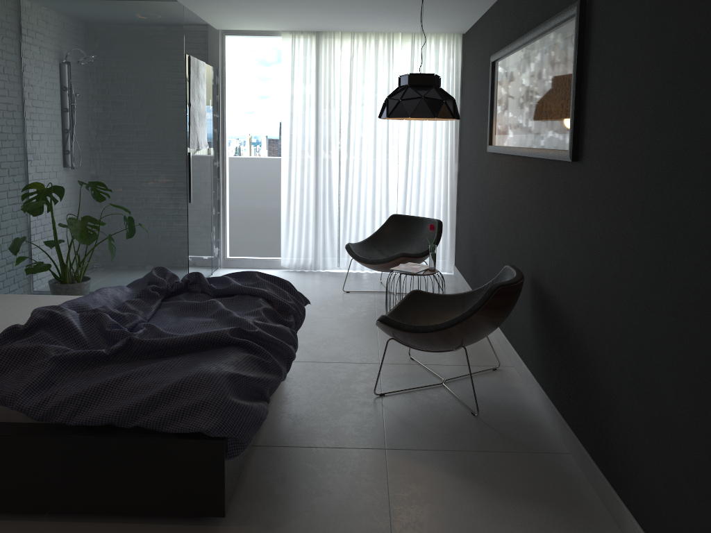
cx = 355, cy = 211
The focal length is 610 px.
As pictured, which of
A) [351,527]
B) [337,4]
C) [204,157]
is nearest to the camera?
[351,527]

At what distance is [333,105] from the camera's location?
20.7ft

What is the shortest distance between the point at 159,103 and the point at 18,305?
227 centimetres

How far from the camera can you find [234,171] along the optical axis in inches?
258

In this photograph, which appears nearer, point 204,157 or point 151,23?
point 151,23

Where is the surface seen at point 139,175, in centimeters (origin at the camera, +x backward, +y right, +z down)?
(-531, -187, -31)

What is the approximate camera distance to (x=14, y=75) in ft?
16.8

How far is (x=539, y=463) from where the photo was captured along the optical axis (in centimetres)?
273

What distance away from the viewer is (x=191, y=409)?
7.35 feet

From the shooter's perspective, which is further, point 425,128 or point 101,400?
point 425,128

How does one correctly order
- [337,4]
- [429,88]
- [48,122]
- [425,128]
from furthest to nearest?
[425,128], [48,122], [337,4], [429,88]

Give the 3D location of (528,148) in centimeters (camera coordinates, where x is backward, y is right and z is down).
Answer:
(-357, 101, -37)

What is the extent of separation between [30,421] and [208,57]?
4.68 m

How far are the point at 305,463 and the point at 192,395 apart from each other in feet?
2.32

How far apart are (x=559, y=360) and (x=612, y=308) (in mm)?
718

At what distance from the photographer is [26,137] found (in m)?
5.28

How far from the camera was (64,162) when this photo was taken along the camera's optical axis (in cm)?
531

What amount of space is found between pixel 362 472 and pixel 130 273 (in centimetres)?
348

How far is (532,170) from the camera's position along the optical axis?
3.58 m

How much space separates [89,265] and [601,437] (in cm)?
446

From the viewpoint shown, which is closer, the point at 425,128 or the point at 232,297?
the point at 232,297

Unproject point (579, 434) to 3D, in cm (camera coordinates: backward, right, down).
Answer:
(-274, 100, 99)

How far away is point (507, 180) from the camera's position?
419cm
